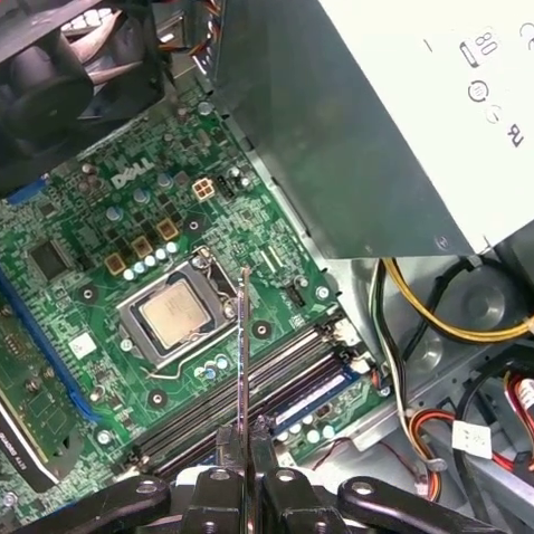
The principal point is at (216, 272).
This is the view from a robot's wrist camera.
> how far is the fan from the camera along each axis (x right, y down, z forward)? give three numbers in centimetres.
(-6.8, -5.9, 14.9)
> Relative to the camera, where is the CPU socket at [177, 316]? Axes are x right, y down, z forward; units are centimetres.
(-2.3, 2.6, 26.0)
